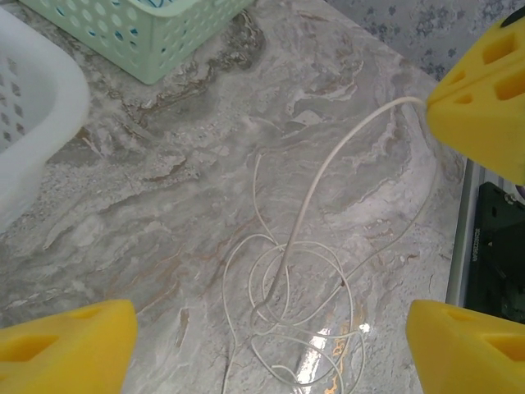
Q1. Hit the white basket seen at (44, 92) from its left side, as seen in the image: would it move toward the picture's middle?
A1. yes

Q2. Is the white basket seen at (44, 92) less or more of a hazard to an arm working on the left side of the view than to one on the right?
A2. more

